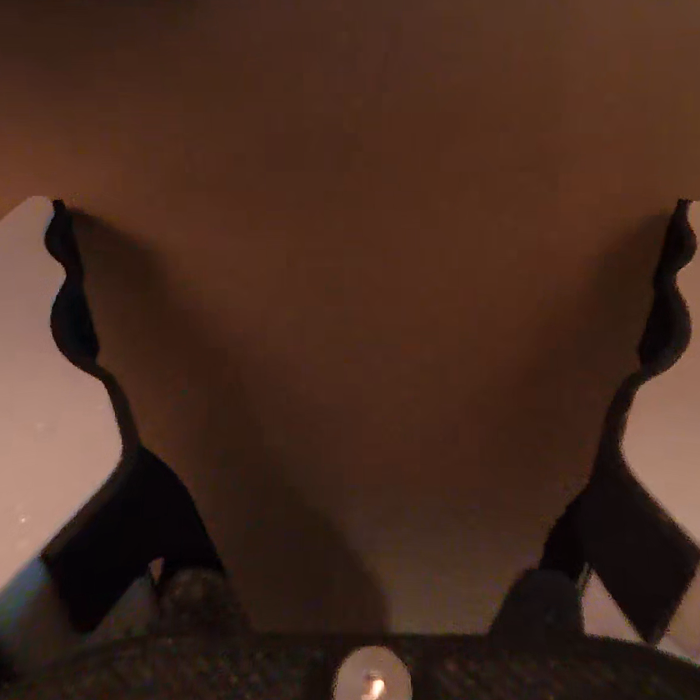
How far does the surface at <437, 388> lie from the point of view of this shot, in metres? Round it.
approx. 0.14 metres

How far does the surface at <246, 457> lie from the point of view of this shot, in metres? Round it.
approx. 0.14 metres

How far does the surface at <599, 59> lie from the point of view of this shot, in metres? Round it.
approx. 0.13 metres

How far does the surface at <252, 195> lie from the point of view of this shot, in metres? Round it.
approx. 0.14 metres

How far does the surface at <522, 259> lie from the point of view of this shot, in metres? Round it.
approx. 0.14 metres

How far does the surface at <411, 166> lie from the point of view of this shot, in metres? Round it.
approx. 0.14 metres

